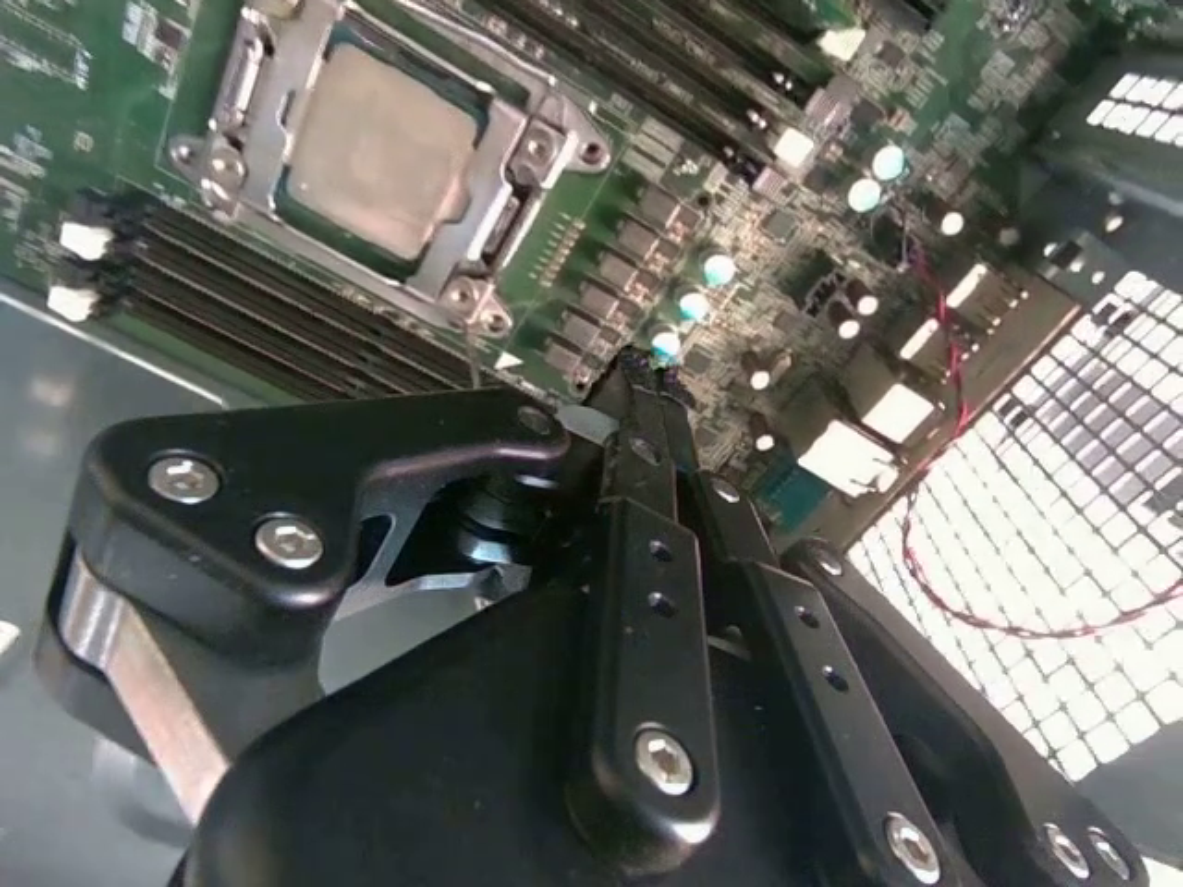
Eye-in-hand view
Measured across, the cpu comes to 43mm.
